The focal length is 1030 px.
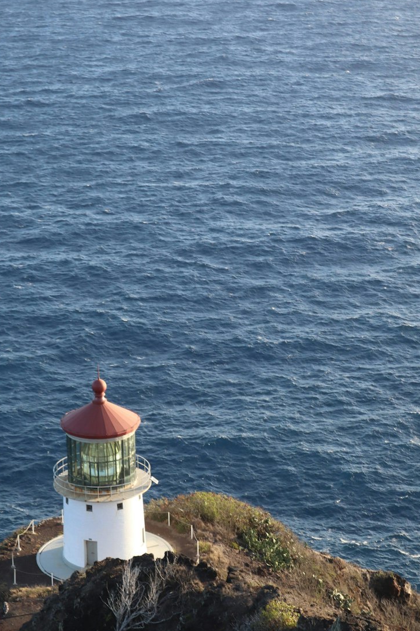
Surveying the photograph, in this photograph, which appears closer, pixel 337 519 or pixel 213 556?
pixel 213 556

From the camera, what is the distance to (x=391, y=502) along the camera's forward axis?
78.5m

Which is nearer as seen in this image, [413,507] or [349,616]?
[349,616]

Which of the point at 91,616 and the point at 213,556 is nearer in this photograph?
the point at 91,616

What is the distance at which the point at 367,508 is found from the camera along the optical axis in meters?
77.8

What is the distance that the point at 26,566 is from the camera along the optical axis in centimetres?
5229

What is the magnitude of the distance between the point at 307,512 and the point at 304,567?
23.6 m

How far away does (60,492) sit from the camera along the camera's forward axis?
5079 cm

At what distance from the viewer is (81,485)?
165 feet

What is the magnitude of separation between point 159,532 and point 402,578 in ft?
42.9

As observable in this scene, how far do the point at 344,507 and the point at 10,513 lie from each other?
82.7ft

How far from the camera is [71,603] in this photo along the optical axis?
43594mm

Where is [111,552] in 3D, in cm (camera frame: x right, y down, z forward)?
(-489, 1169, 5029)

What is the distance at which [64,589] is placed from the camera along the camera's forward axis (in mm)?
45257

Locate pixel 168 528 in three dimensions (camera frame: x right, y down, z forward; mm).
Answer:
(-2259, 11666, 55838)

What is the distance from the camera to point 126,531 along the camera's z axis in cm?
5053

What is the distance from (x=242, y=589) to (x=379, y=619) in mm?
6195

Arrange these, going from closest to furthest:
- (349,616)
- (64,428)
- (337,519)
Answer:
1. (349,616)
2. (64,428)
3. (337,519)

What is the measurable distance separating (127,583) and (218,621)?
4093 millimetres

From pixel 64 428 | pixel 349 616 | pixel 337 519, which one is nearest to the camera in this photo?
pixel 349 616

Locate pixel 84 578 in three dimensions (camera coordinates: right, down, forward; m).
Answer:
(-5.60, 11.72, 45.41)

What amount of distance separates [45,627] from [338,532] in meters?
35.5

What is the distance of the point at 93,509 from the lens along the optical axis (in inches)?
1970
